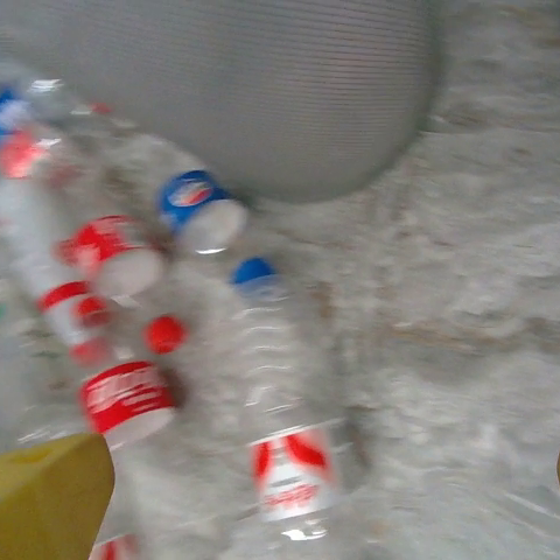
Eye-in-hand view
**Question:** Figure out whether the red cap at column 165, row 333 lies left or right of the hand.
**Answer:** Left

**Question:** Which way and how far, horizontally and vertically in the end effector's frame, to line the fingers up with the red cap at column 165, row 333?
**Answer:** Left by 13.4 cm, down by 12.2 cm

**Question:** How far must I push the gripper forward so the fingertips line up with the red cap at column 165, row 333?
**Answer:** ~24.4 cm

